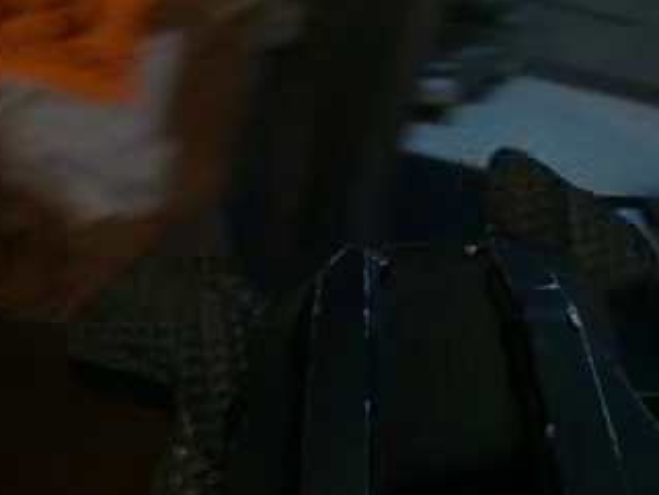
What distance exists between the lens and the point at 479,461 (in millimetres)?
75

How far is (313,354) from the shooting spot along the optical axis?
80mm

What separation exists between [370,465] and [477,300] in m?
0.03

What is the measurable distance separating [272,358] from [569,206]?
66 millimetres

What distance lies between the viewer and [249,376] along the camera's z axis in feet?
0.29

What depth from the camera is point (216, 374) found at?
0.335 feet

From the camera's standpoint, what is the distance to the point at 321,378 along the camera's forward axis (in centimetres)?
7.6

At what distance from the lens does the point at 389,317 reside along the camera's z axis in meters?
0.09

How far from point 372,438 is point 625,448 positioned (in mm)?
21

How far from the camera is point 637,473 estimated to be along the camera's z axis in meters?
0.07

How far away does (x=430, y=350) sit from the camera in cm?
8.5

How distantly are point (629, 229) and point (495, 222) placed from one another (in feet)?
0.09

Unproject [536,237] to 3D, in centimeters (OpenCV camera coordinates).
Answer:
(3.0, -0.2, 12.2)

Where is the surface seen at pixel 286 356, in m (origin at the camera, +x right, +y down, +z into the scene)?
(-0.004, 0.010, 0.083)

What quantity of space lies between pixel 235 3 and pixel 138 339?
31.6cm

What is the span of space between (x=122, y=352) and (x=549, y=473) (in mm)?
63

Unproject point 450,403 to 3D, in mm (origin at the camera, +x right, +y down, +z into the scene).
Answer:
(11, 14, 80)

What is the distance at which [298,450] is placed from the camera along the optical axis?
0.237 ft
